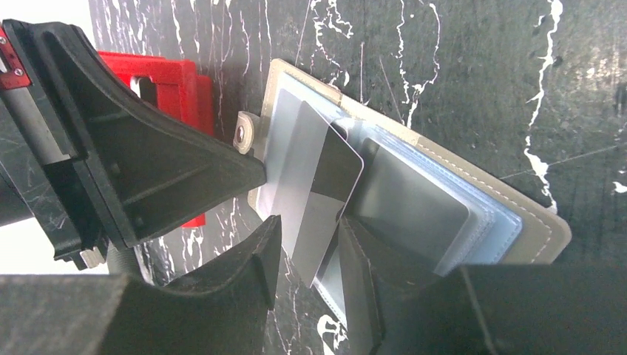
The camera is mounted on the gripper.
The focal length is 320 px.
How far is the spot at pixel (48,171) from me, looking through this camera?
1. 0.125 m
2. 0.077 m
1
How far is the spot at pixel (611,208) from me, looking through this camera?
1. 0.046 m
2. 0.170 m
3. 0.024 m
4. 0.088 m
4
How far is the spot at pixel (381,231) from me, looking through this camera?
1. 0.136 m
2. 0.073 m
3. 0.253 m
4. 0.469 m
1
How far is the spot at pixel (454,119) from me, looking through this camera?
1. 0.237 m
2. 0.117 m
2
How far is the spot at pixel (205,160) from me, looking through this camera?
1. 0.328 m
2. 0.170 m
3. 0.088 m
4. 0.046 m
2
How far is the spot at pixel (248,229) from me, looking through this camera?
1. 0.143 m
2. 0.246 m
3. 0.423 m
2
